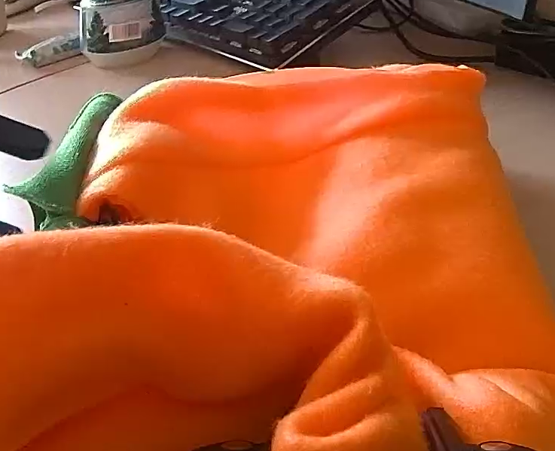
Find the depth of pixel 434,174. Use mm. Number only.

163

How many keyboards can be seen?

One keyboard.

Which one's nearer, the orange fleece garment seen at 319,202 or the black keyboard seen at 251,7?

orange fleece garment

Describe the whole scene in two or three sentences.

A large piece of soft, bright orange fleece lies bunched and folded on a desk, with a green fabric piece at its left side. Behind it are a dark keyboard, a jar with a barcode label and some black cables. Parts of dark gripper fingers show at the edges of the view.

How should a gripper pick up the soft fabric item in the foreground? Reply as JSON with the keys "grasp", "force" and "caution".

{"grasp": "pinch a raised fold of the fabric", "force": "gentle but firm enough that it does not slip", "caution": "lift slowly, since the cloth will sag and could drag across things nearby"}

